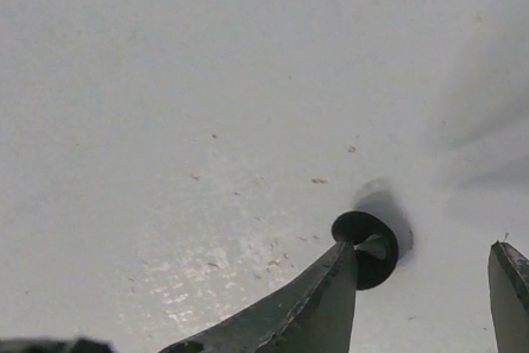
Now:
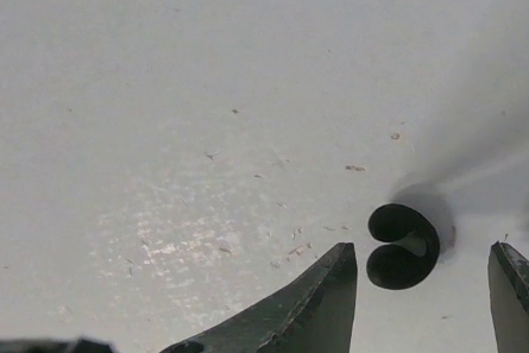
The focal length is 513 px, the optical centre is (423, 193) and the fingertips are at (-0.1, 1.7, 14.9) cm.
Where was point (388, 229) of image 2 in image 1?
[349, 235]
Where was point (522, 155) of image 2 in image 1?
[467, 159]
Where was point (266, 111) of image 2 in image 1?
[241, 134]
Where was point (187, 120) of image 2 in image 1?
[175, 147]
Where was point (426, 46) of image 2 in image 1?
[372, 67]
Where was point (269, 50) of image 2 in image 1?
[240, 80]
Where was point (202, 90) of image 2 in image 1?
[186, 120]
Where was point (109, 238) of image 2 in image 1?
[114, 260]
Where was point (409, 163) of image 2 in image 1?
[366, 173]
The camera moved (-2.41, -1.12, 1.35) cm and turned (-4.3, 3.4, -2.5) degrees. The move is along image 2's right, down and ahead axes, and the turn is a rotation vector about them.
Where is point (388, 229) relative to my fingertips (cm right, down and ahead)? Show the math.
Same point in image 1: (349, 235)
Lens distortion: small
Corrected for the turn = (349, 235) rotated by (4.3, -3.4, 2.5) degrees = (317, 193)
Parallax in x = 317 − 388 = -71 px
Pixels from centre = 317 − 423 = -106 px
Depth = (focal length × move right − pixels from centre × move ahead) ÷ parallax = (513 × (-2.41) − (-106) × 1.35) ÷ (-71) = (-1236.33 − (-143.1)) ÷ (-71) = -1093.23 ÷ (-71) = 15.4 cm
Right of the camera = (x − centre x) × depth ÷ focal length = (388 − 423) × 15.4 ÷ 513 = -1.1 cm
Down from the camera = (y − centre y) × depth ÷ focal length = (229 − 193) × 15.4 ÷ 513 = 1.1 cm
Offset = (right, down, depth) − fingertips = (-1.1, 1.1, 15.4) − (-0.1, 1.7, 14.9) = (-1.0, -0.6, 0.5) cm
Between the fingers? maybe
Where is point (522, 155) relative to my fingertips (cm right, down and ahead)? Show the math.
Same point in image 1: (467, 159)
Lens distortion: small
Corrected for the turn = (467, 159) rotated by (4.3, -3.4, 2.5) degrees = (439, 122)
Parallax in x = 439 − 522 = -83 px
Pixels from centre = 439 − 423 = 16 px
Depth = (focal length × move right − pixels from centre × move ahead) ÷ parallax = (513 × (-2.41) − 16 × 1.35) ÷ (-83) = (-1236.33 − 21.6) ÷ (-83) = -1257.93 ÷ (-83) = 15.2 cm
Right of the camera = (x − centre x) × depth ÷ focal length = (522 − 423) × 15.2 ÷ 513 = 2.9 cm
Down from the camera = (y − centre y) × depth ÷ focal length = (155 − 193) × 15.2 ÷ 513 = -1.1 cm
Offset = (right, down, depth) − fingertips = (2.9, -1.1, 15.2) − (-0.1, 1.7, 14.9) = (3.0, -2.8, 0.3) cm
Between the fingers? no
